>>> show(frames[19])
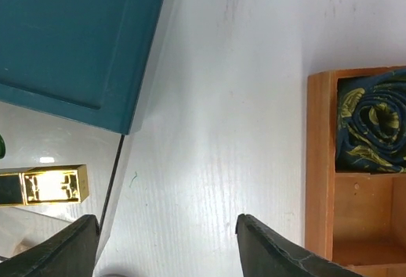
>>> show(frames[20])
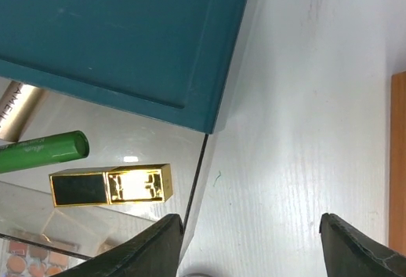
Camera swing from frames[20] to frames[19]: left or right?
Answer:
right
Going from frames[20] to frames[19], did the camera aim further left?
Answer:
no
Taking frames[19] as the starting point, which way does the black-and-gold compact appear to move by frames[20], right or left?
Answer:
right
